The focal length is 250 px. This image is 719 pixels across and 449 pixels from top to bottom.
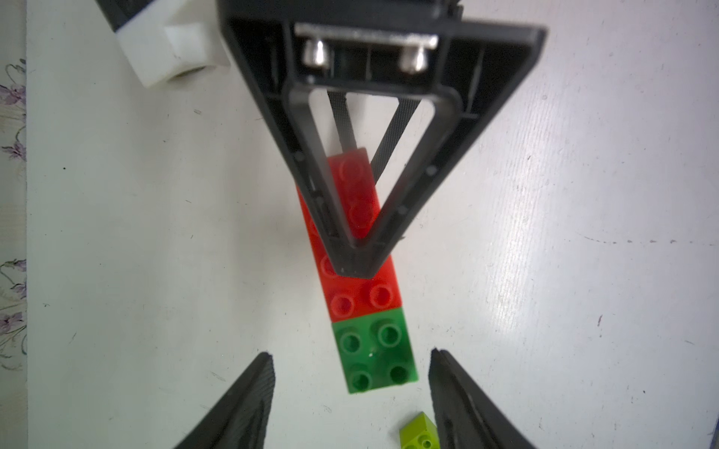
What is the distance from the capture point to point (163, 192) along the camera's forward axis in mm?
252

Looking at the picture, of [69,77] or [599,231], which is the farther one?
[69,77]

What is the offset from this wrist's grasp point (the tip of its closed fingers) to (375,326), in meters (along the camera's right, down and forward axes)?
(0.008, -0.009, 0.012)

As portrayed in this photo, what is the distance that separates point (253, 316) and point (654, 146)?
0.388 m

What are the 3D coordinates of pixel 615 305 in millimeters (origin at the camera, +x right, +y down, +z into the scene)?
(233, 71, 225)

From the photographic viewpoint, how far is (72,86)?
25.0 centimetres

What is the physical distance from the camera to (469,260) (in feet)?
0.763

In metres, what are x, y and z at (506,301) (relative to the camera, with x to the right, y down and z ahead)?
(0.139, 0.070, 0.233)

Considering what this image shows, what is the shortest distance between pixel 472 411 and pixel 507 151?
0.215m

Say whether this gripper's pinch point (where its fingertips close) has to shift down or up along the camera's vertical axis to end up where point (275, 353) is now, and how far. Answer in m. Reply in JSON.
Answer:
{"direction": "down", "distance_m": 0.075}

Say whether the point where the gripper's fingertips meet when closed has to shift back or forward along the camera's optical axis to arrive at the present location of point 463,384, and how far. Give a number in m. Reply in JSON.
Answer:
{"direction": "back", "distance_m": 0.021}

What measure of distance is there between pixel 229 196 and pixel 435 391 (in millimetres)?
230

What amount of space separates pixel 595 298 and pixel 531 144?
5.57 inches

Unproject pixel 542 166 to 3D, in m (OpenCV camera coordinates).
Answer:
(0.164, -0.045, 0.221)

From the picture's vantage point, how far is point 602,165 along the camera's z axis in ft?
0.711

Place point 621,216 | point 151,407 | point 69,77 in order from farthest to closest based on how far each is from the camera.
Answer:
point 151,407
point 69,77
point 621,216

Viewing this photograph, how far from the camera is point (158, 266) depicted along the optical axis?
0.850 ft

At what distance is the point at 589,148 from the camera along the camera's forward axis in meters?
0.217

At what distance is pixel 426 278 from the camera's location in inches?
9.34

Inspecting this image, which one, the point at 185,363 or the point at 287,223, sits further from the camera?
the point at 185,363

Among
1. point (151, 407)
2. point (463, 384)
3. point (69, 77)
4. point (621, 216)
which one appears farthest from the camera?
point (151, 407)

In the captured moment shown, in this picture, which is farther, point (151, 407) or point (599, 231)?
point (151, 407)

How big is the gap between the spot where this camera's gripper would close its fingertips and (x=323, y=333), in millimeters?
167

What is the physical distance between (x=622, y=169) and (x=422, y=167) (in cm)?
25.7

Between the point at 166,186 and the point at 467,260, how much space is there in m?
0.299

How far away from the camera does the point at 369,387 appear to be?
0.354ft

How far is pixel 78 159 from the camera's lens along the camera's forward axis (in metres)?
0.256
